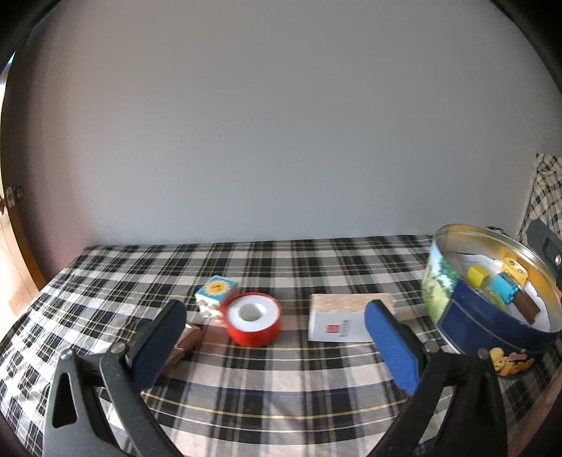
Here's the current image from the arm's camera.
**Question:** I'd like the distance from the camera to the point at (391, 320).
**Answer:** 82 millimetres

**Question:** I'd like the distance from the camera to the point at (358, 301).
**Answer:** 176 millimetres

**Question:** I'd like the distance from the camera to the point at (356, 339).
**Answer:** 178 millimetres

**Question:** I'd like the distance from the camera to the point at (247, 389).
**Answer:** 143 millimetres

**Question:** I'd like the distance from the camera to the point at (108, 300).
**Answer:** 232 millimetres

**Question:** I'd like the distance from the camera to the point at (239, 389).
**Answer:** 143 millimetres

